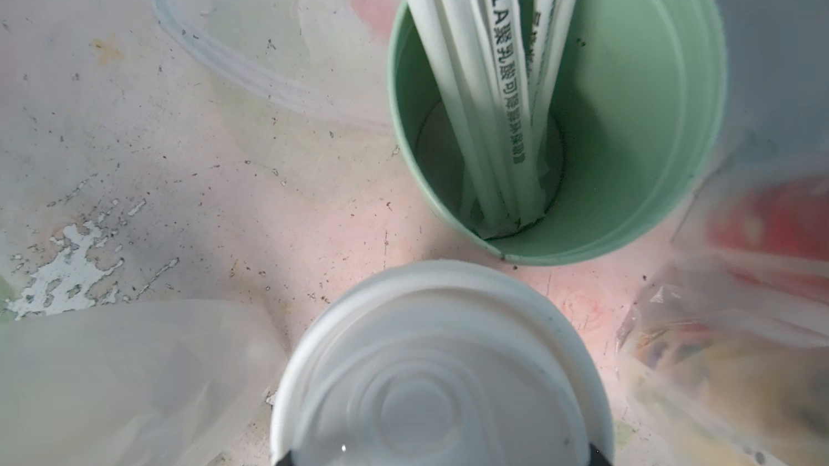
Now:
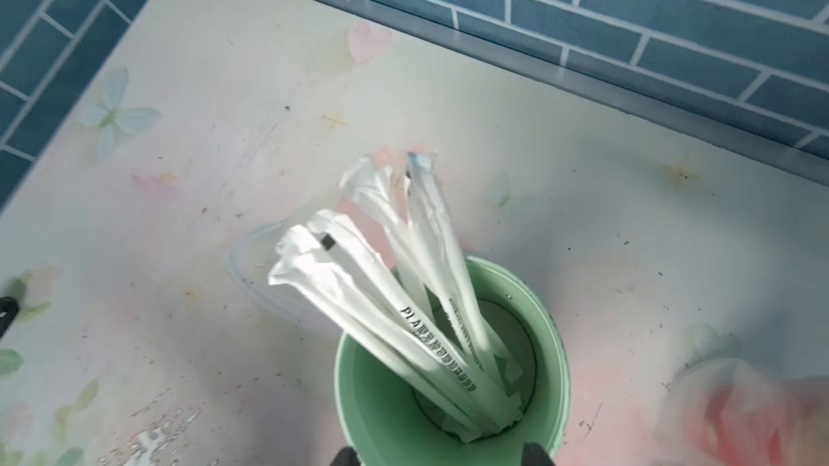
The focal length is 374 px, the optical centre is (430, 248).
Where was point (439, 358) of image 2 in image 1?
[501, 93]
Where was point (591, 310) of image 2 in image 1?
hidden
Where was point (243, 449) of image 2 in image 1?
[209, 246]
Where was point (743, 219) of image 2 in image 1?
[819, 8]
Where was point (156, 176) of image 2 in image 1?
out of view
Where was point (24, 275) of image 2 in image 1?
out of view
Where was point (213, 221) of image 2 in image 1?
out of view
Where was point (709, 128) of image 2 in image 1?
out of view
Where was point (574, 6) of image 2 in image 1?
out of view
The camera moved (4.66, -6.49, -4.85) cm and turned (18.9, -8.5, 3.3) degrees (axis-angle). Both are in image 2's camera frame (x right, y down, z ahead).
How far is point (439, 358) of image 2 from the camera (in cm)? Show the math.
In image 1: (501, 93)
Lens distortion: small, but non-square pixels can throw off triangulation
Depth ≈ 20.3 cm
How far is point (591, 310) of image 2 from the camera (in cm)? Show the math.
In image 1: hidden, so can't triangulate
Depth ≈ 31.1 cm
